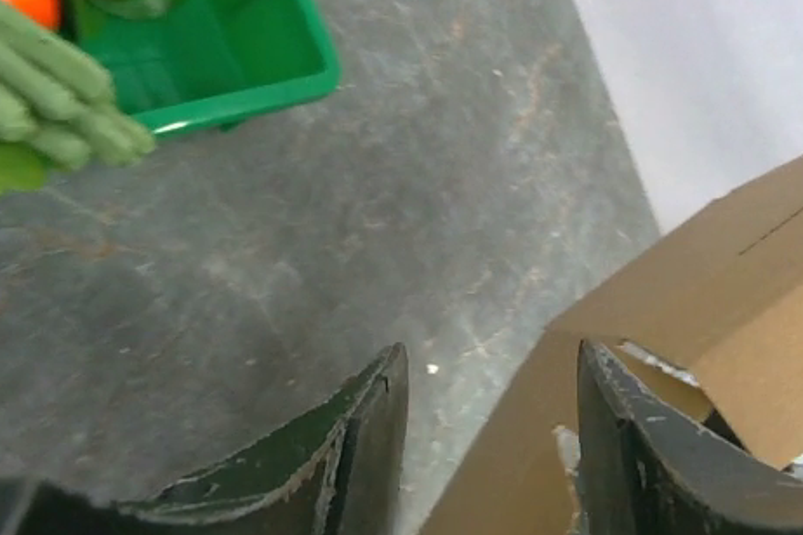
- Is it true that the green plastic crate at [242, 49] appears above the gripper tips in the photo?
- Yes
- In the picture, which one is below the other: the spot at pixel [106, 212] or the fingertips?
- The fingertips
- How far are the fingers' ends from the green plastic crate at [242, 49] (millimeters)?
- Around 290 millimeters
